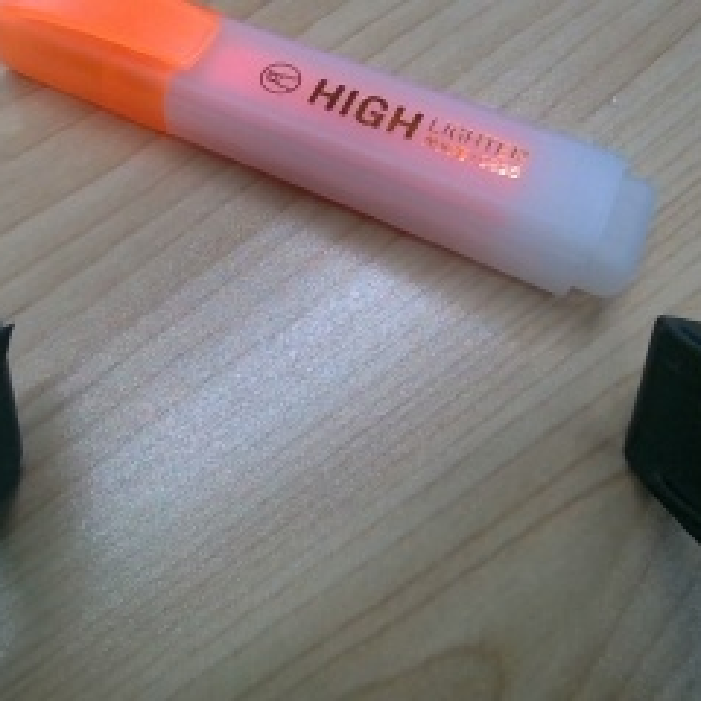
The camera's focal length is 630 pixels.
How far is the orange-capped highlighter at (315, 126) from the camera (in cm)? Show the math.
True size ≈ 2.2 cm
Endpoints: (295, 181), (342, 59)
Size in pixels = sqrt((342 - 295)^2 + (181 - 59)^2) = 131 px
Depth = focal length * true size / size in pixels = 630 * 2.2 / 131 = 10.6 cm
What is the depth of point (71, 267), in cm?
10.8
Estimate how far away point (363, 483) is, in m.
0.094
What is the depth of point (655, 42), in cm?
13.0
